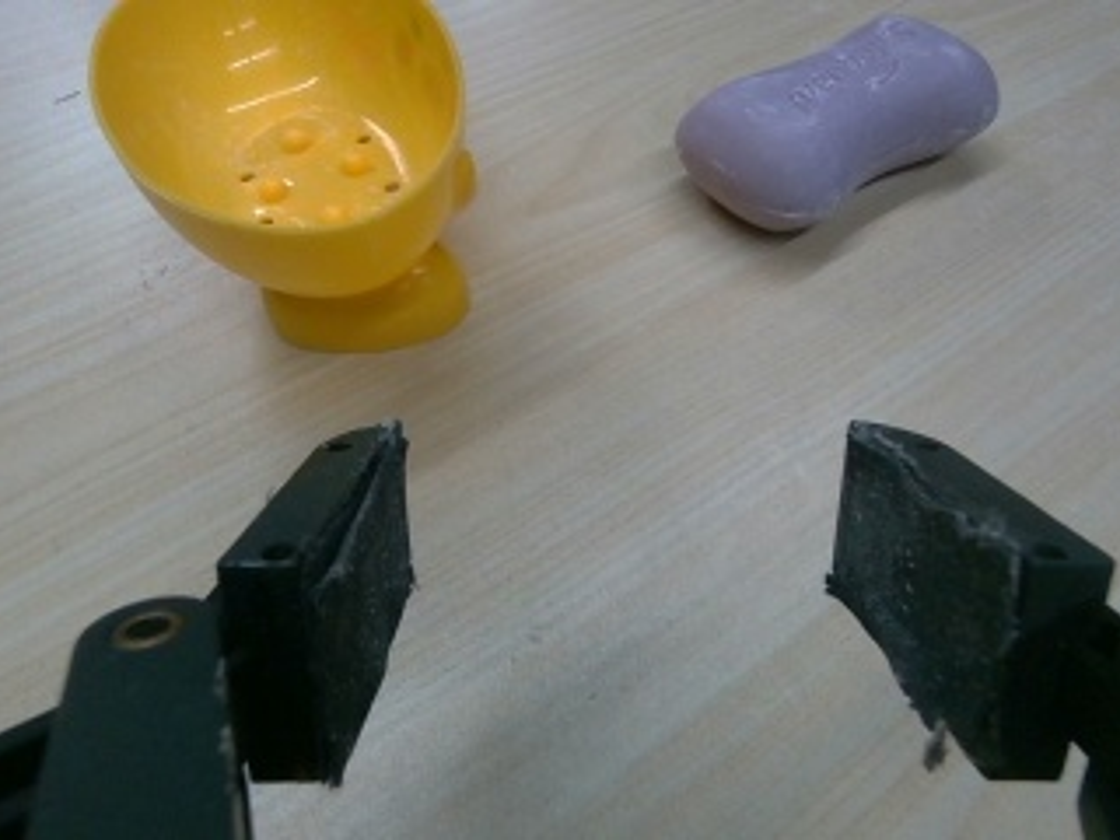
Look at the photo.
Question: Report the depth value at the yellow cup. Give it in millimeters. Digits only.
Answer: 191

Question: Would the purple soap bar make it through a 80 mm-wide passage?
Answer: yep

Question: How far does the camera sit from the purple soap bar, in millimeters? Digits only.
Answer: 191

